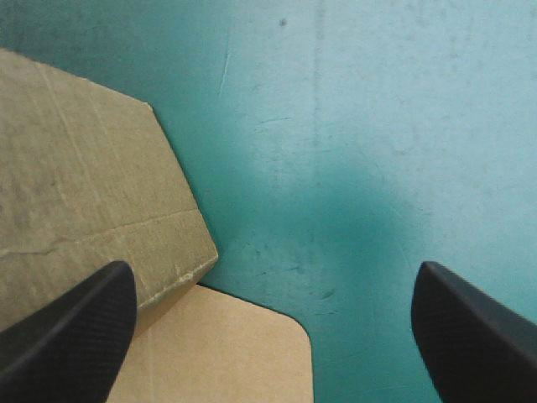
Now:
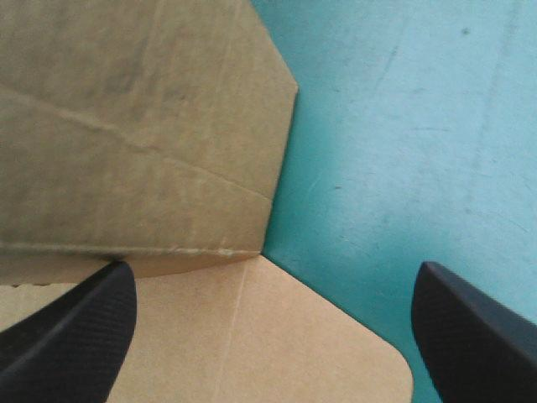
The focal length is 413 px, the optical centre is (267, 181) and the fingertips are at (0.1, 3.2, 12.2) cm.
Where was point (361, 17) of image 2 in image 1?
[187, 25]
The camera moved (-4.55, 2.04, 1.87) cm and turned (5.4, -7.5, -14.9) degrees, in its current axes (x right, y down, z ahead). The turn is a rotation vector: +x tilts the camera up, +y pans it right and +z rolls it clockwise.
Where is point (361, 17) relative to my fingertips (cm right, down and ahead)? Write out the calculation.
In image 1: (187, 25)
Lens distortion: small
With the camera's turn undone = (187, 25) rotated by (-5.4, 7.5, 14.9) degrees = (279, 61)
Parallax in x = 279 - 361 = -82 px
Pixels from centre = 279 - 267 = 12 px
Depth = (focal length × move right - pixels from centre × move ahead) / parallax = (413 × (-4.55) - 12 × 1.87) / (-82) = (-1879.15 - 22.44) / (-82) = -1901.59 / (-82) = 23.2 cm
Right of the camera = (x - centre x) × depth / focal length = (361 - 267) × 23.2 / 413 = 5.3 cm
Down from the camera = (y - centre y) × depth / focal length = (17 - 181) × 23.2 / 413 = -9.2 cm
From the fingertips = (right, down, depth) - fingertips = (5.3, -9.2, 23.2) - (0.1, 3.2, 12.2) = (5.2, -12.4, 11.0) cm
Between the fingers? no
